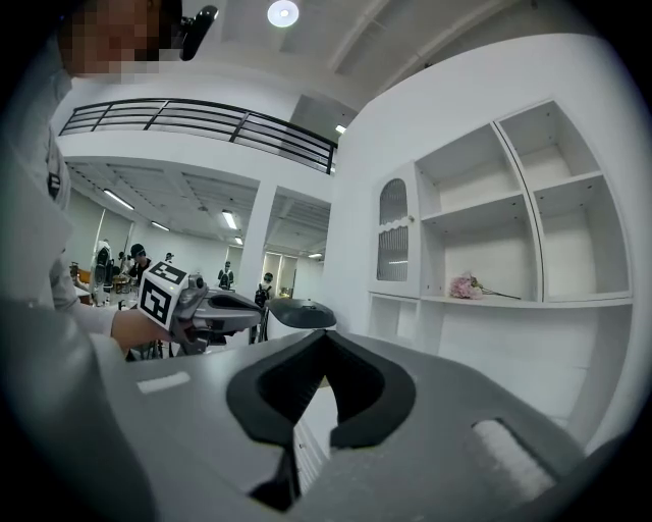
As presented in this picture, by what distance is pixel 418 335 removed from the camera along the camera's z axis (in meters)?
0.506

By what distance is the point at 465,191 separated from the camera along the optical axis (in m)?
0.575

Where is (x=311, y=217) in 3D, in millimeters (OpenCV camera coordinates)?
(-301, -773, 2926)

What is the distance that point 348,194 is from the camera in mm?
1617

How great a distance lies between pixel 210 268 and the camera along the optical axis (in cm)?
436.7

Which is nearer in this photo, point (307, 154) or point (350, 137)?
point (350, 137)

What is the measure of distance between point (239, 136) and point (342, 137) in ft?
5.110

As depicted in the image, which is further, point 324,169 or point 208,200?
point 208,200

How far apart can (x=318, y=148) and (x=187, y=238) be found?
497.1 centimetres

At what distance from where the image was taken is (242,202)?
102.95 inches

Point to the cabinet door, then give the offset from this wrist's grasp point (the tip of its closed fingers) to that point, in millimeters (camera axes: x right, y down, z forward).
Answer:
(393, 233), offset (320, -163, 579)

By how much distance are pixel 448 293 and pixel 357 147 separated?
180.4 cm

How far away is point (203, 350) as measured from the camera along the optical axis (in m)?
0.199

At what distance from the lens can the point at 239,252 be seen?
476.4 cm

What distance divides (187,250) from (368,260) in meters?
5.707

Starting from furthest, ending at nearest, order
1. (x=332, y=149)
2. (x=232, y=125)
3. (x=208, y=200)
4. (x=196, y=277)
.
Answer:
(x=208, y=200)
(x=332, y=149)
(x=232, y=125)
(x=196, y=277)

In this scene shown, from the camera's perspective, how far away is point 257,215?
1595 millimetres

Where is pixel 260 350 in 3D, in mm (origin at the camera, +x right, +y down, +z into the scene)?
(-32, 44, 64)
